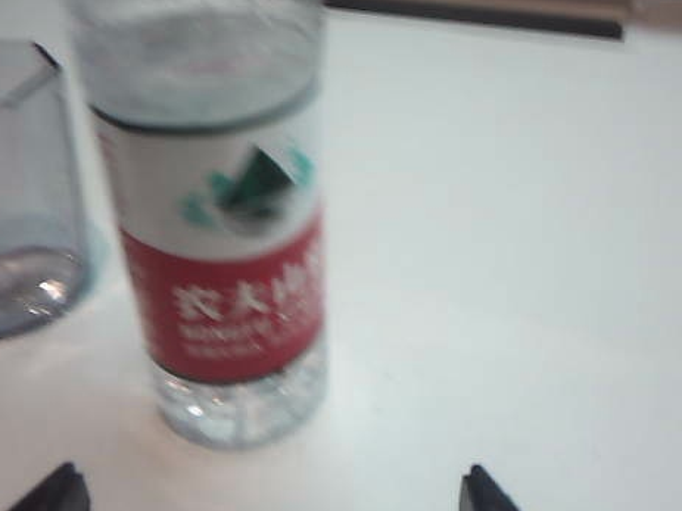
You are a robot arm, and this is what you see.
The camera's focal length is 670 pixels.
distance to the spot at pixel (455, 87) minus distance to the spot at pixel (385, 510): 250 millimetres
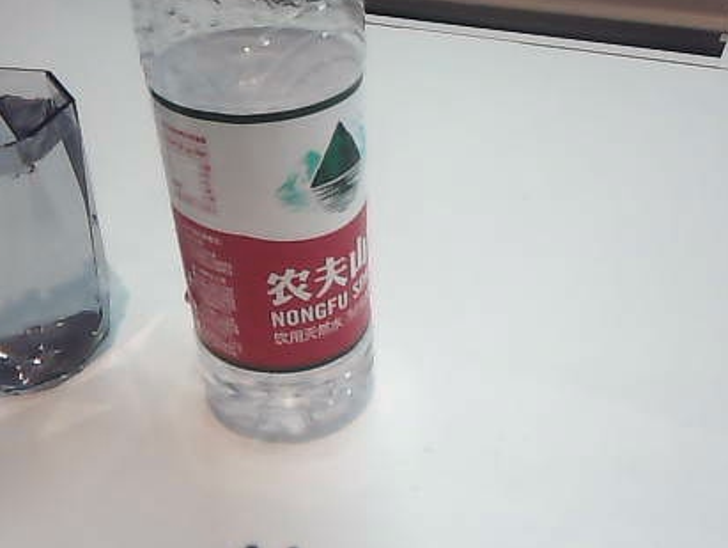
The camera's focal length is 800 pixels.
distance to the spot at pixel (103, 7) minus distance to the spot at pixel (519, 337): 351 millimetres
